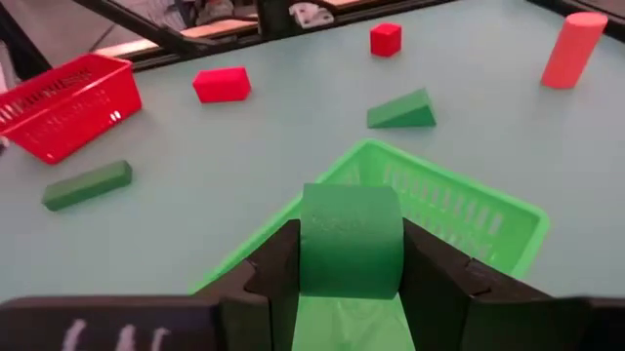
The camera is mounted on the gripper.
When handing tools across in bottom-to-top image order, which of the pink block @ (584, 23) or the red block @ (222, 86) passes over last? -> the pink block
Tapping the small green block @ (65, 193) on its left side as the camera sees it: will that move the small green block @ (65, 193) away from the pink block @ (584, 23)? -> no
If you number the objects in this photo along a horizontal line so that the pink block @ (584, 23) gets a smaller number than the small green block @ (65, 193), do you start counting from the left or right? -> right
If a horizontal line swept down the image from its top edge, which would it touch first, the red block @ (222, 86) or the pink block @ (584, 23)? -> the pink block
